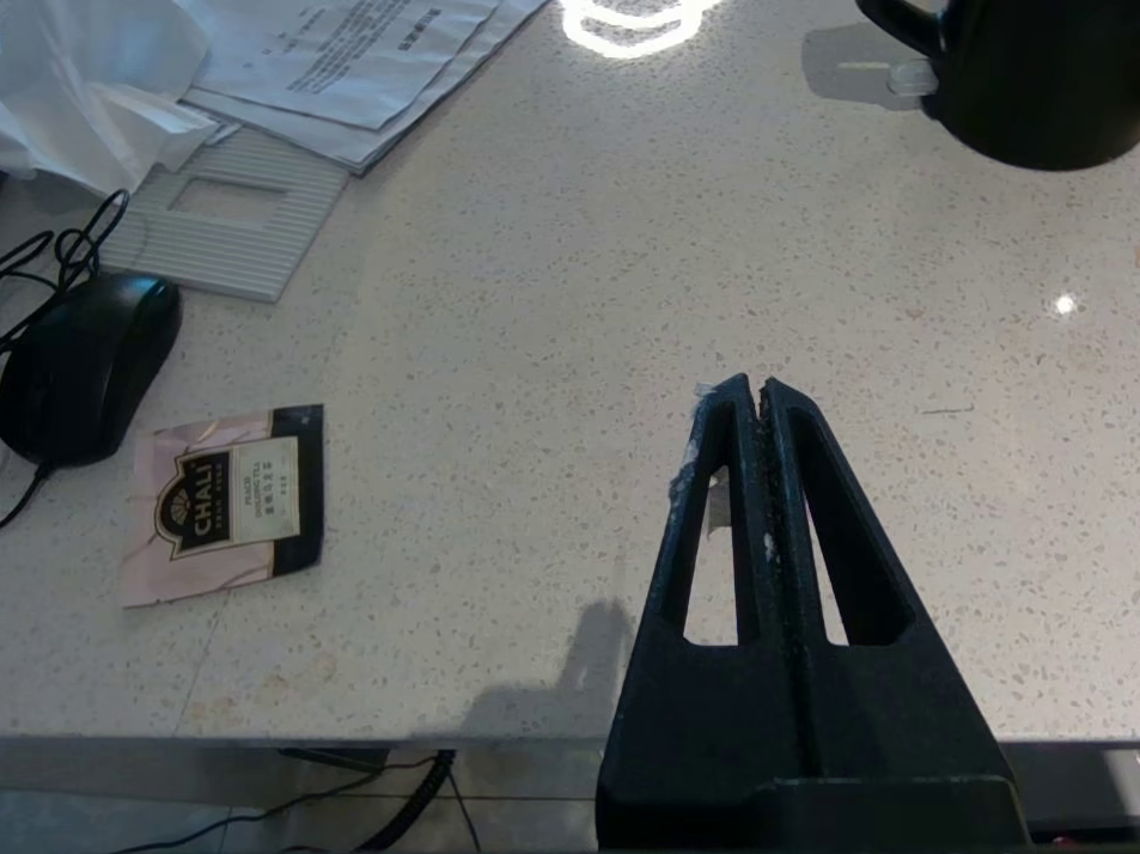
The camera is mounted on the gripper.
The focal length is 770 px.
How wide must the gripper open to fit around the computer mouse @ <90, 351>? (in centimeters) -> 6.7 centimeters
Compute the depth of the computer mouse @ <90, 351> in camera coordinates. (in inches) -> 15.7 inches
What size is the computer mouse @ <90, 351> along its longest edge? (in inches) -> 4.4 inches
